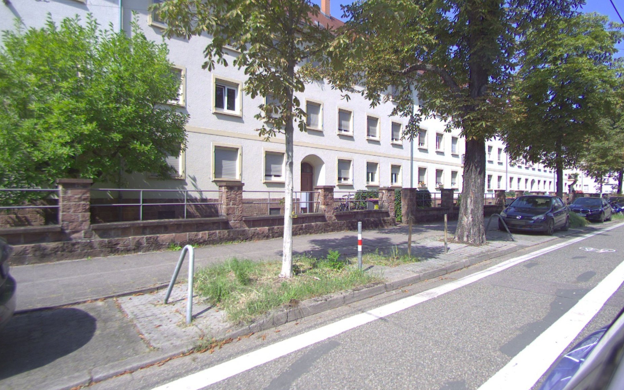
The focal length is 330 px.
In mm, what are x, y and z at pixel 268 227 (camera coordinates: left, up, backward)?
(1297, -929, -9850)

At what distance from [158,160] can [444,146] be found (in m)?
24.5

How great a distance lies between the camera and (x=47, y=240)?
647 centimetres

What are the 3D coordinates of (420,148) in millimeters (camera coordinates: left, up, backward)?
(-8591, 3537, -26389)

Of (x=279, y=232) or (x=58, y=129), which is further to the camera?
(x=279, y=232)

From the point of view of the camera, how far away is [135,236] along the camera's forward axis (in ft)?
24.5

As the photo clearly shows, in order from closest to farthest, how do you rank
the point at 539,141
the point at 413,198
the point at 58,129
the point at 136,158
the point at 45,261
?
the point at 45,261
the point at 58,129
the point at 136,158
the point at 413,198
the point at 539,141

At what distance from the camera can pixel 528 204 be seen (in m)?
14.6

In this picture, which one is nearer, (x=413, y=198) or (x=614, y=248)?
(x=614, y=248)

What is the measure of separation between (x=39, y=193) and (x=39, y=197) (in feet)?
0.44

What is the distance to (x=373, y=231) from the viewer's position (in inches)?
459

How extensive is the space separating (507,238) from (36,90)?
46.5ft

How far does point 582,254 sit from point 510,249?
1.54m

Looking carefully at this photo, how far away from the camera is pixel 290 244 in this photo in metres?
8.75

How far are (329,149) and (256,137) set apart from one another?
16.5 feet

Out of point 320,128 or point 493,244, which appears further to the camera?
point 320,128

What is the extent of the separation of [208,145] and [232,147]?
130cm

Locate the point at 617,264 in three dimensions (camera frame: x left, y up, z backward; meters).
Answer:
(-6.43, -1.40, -7.09)

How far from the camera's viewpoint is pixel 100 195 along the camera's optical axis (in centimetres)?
1218

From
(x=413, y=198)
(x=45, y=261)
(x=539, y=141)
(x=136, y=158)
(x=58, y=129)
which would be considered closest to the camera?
(x=45, y=261)

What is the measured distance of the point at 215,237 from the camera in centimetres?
871

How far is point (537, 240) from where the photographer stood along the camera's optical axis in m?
10.6

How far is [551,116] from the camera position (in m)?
17.6
